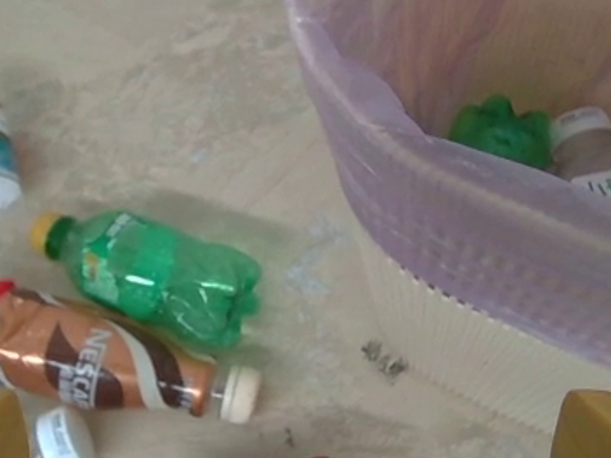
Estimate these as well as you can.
Operator: Does the gripper's pointing line pass within 2cm of the pink bin at pixel (512, 269)? Answer yes or no.
Robot: No.
Operator: Which vertical direction in the frame gets the green bottle at pixel (495, 130) over to the pink bin at pixel (512, 269)?
Robot: Down.
Operator: Is the green bottle at pixel (495, 130) currently to the left of your hand? Answer yes or no.
Robot: No.
Operator: Looking at the green bottle at pixel (495, 130), would the pink bin at pixel (512, 269) have to come closer to the camera or go farther from it to end up there?
Robot: Farther.
